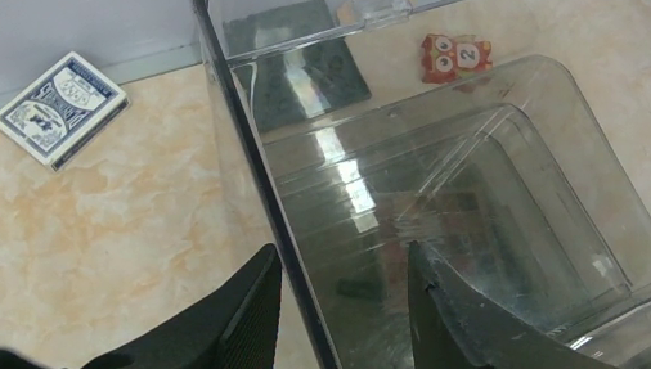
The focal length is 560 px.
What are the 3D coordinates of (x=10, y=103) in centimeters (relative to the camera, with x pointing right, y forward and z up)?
(-26.1, 46.8, 6.7)

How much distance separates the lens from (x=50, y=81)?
18.83 inches

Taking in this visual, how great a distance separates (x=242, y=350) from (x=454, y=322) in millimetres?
35

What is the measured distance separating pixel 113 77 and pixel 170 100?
5.7 centimetres

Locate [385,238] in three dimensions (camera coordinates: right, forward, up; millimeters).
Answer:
(52, 475, -46)

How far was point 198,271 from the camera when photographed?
455mm

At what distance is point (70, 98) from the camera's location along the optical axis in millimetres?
476

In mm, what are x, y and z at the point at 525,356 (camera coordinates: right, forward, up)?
(27, 74, -23)

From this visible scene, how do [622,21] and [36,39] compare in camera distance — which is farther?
[622,21]

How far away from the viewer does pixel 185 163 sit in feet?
1.60

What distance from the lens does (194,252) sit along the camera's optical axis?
18.12 inches

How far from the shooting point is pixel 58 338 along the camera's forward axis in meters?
0.42

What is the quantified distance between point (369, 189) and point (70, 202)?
25.0cm

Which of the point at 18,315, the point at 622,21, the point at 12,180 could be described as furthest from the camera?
the point at 622,21

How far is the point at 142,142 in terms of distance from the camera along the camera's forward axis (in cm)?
49.0

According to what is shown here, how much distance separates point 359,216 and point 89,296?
0.738ft

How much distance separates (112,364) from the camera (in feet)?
0.24

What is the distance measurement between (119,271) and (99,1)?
222 mm

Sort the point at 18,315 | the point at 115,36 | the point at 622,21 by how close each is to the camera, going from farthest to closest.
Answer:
the point at 622,21
the point at 115,36
the point at 18,315

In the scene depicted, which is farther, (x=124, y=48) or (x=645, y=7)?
(x=645, y=7)

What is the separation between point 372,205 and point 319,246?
59 millimetres

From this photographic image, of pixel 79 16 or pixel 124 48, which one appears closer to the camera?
pixel 79 16

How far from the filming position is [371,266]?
46.5cm
